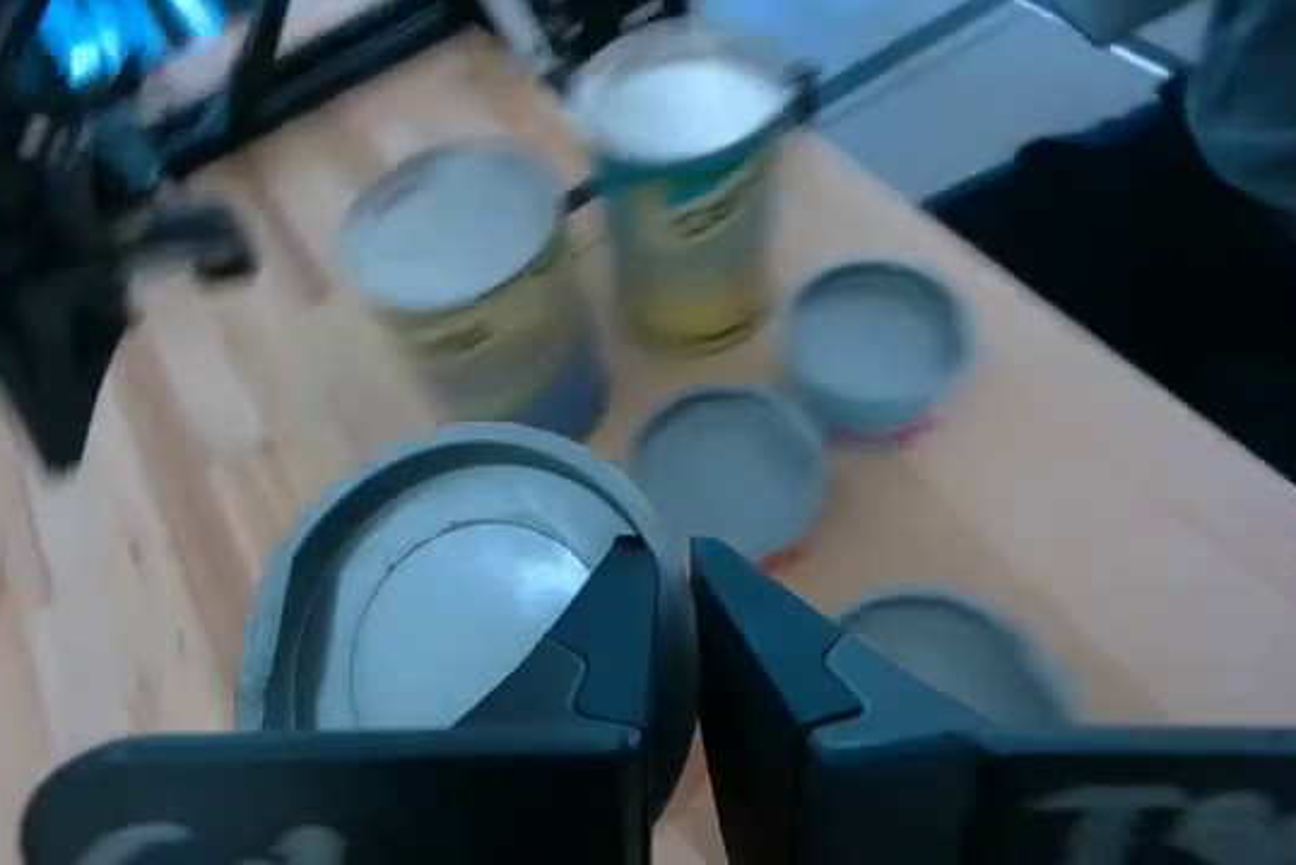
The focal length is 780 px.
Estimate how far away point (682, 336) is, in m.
0.307
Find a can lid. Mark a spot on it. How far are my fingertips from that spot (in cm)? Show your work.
Where the fingertips would meet: at (670, 576), depth ≈ 11.0 cm
Can lid: at (678, 92), depth ≈ 25.0 cm
Forward = object depth − fingertip depth = 25.0 − 11.0 = 14.0 cm
Right of the fingertips ≈ 1.6 cm
Down from the fingertips ≈ -13.0 cm
Total distance = √(forward² + right² + down²) = √(14.0² + 1.6² + (-13.0)²) = 19.2 cm
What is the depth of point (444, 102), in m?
0.658
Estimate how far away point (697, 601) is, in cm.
9.1
